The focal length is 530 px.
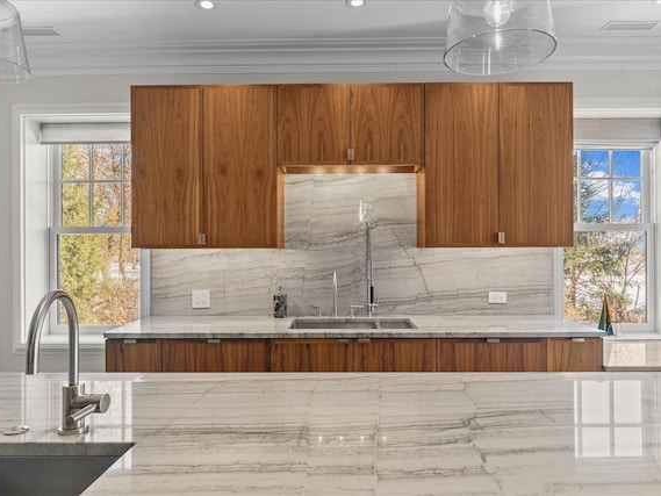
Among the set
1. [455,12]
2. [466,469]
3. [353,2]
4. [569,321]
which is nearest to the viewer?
[466,469]

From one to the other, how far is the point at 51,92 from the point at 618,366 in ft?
12.5

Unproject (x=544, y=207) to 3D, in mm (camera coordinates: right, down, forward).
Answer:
(1257, -239, 3103)

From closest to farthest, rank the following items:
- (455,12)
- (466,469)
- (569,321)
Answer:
(466,469)
(455,12)
(569,321)

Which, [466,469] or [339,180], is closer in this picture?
[466,469]

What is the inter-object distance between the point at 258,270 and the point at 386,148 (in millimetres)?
1178

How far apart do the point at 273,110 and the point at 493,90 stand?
1298 millimetres

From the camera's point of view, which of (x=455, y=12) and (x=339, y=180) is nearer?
(x=455, y=12)

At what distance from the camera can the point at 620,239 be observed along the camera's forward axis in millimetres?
3639

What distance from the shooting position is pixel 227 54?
3.43 metres

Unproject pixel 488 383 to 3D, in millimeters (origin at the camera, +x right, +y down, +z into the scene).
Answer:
(458, 394, 1533)

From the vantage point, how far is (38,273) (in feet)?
12.2

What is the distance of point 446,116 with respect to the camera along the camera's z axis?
3.12 metres

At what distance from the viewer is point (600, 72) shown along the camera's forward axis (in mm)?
3402

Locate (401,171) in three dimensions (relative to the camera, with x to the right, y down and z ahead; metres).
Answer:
(0.45, -0.49, 3.38)

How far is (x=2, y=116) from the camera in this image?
3.56m

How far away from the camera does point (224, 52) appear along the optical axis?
135 inches

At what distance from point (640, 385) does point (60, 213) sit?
3669mm

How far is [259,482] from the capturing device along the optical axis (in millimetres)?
898

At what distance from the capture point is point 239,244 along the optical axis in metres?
3.17

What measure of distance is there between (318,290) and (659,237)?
2344 millimetres

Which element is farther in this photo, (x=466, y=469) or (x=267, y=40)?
(x=267, y=40)

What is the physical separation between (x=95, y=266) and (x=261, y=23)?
6.64 ft
